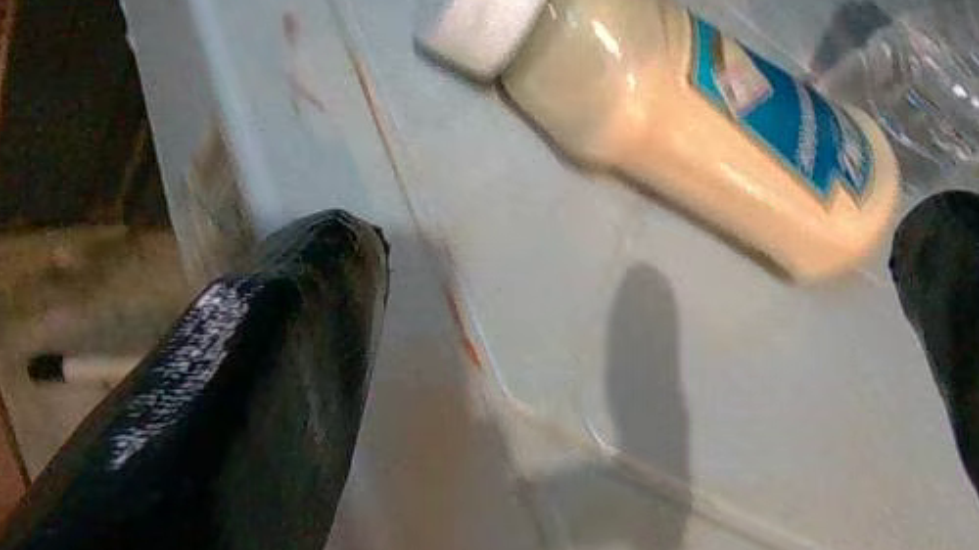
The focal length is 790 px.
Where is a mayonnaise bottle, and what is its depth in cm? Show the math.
Position in the image: (674, 112)
Opposite edges: (629, 179), (711, 26)
Size in the image = √((711 − 629)² + (179 − 26)²) = 174 px
Real size ≈ 4.5 cm
Distance from the camera = focal length × real size / size in the image = 790 × 4.5 / 174 = 20.4 cm
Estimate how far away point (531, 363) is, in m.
0.168
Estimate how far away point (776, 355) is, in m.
0.222
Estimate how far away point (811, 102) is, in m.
0.219
